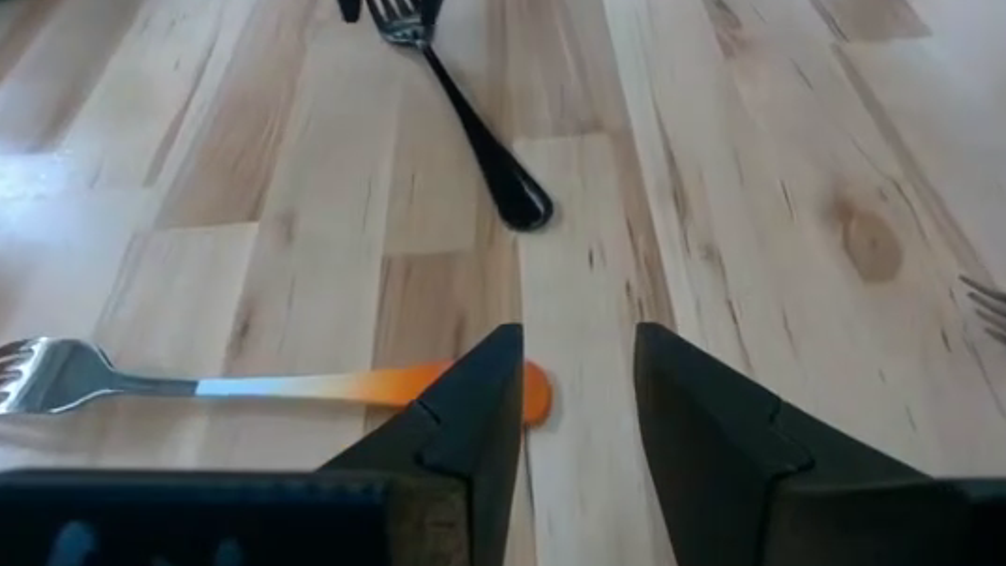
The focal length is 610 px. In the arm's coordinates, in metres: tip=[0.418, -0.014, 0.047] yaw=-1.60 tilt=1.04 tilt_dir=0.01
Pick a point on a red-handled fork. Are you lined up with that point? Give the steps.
Red-handled fork: at (208, 387)
Spot straight below the gripper: (589, 468)
Error right in the image ≈ -0.105 m
Error up in the image ≈ 0.023 m
Image right, in the arm's axes = (cos(yaw), sin(yaw)) = (cos(-1.60), sin(-1.60)) = (-0.029, -1.000)
Image up, in the arm's axes = (-sin(yaw), cos(yaw)) = (1.000, -0.029)
Move = error right × image right + error up × image up = -0.105 × (-0.029, -1.000) + 0.023 × (1.000, -0.029) = (0.026, 0.104) m
Target = tip + move = (0.418, -0.014) + (0.026, 0.104) = (0.444, 0.090) m
Length of the move = √(0.026² + 0.104²) = 0.107 m
Lined up (within 0.02 m)? 0.107 ≥ 0.02, so no
